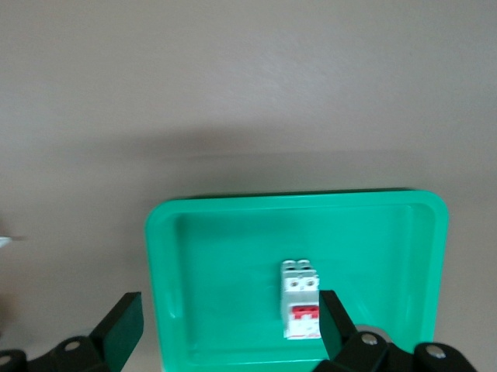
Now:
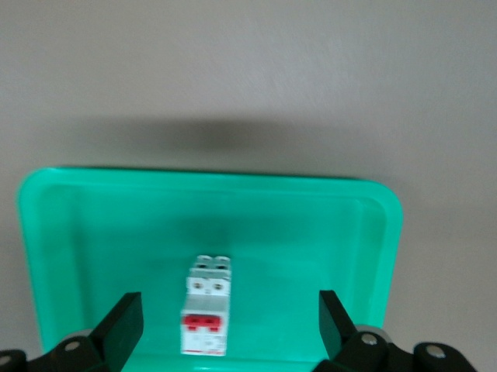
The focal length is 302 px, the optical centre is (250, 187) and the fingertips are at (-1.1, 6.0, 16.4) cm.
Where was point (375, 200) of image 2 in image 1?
[424, 204]
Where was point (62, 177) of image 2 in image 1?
[174, 208]
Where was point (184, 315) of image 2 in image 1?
[290, 307]
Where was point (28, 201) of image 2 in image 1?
[152, 229]
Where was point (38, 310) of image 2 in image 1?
[158, 316]
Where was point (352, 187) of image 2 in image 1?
[403, 196]
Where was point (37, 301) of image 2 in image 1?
[158, 309]
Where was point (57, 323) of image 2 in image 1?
[171, 326]
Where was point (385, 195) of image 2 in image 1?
[432, 199]
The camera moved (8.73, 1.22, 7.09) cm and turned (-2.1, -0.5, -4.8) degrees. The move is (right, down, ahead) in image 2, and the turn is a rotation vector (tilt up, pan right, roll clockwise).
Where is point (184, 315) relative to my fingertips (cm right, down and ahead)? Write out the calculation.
Match in image 1: (290, 307)
Lens distortion: small
With the camera's turn undone = (290, 307) rotated by (2.1, 0.5, 4.8) degrees = (283, 297)
Shift in x = 283 − 184 = 99 px
Pixels from centre = 283 − 250 = 33 px
Depth = (focal length × move right − pixels from centre × move ahead) ÷ shift = (302 × 8.73 − 33 × 7.09) ÷ 99 = (2636.46 − 233.97) ÷ 99 = 2402.49 ÷ 99 = 24.3 cm
Right of the camera = (x − centre x) × depth ÷ focal length = (184 − 250) × 24.3 ÷ 302 = -5.3 cm
Down from the camera = (y − centre y) × depth ÷ focal length = (315 − 187) × 24.3 ÷ 302 = 10.3 cm
Offset = (right, down, depth) − fingertips = (-5.3, 10.3, 24.3) − (-1.1, 6.0, 16.4) = (-4.2, 4.3, 7.9) cm
Would the fingertips close on that exact spot? no
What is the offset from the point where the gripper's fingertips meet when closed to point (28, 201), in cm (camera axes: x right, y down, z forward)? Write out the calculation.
Match in image 1: (152, 229)
Lens distortion: small
With the camera's turn undone = (152, 229) rotated by (2.1, 0.5, 4.8) degrees = (153, 210)
Shift in x = 153 − 28 = 125 px
Pixels from centre = 153 − 250 = -97 px
Depth = (focal length × move right − pixels from centre × move ahead) ÷ shift = (302 × 8.73 − (-97) × 7.09) ÷ 125 = (2636.46 − (-687.73)) ÷ 125 = 3324.19 ÷ 125 = 26.6 cm
Right of the camera ≈ -19.8 cm
Down from the camera ≈ 1.3 cm
Offset = (right, down, depth) − fingertips = (-19.8, 1.3, 26.6) − (-1.1, 6.0, 16.4) = (-18.7, -4.7, 10.2) cm
Would the fingertips close on that exact spot? no
